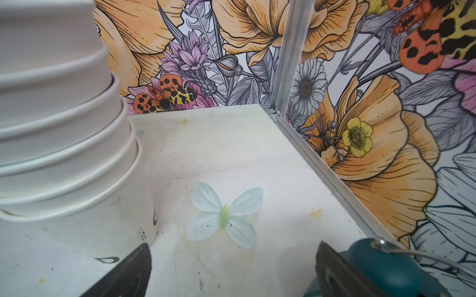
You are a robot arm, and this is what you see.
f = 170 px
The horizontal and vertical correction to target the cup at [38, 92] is 3.6in left and 3.1in up.
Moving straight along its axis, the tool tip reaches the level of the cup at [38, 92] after 0.7in.
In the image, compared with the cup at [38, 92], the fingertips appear lower.
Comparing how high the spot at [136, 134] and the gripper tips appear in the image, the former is higher.
